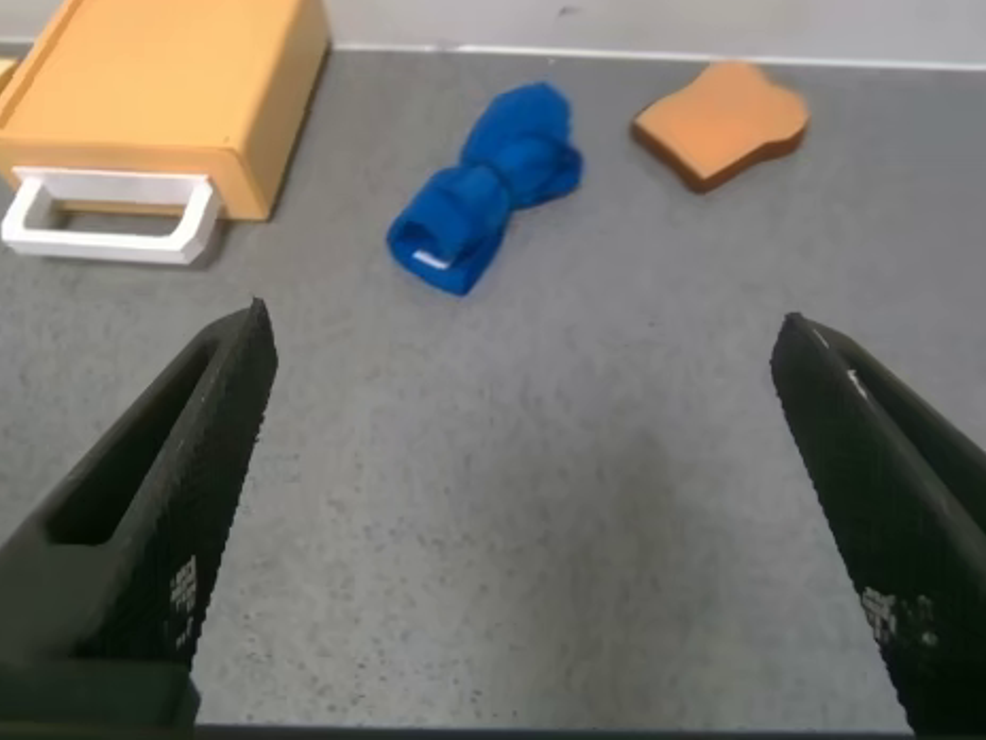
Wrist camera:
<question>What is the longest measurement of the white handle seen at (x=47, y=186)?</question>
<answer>15.1 centimeters.</answer>
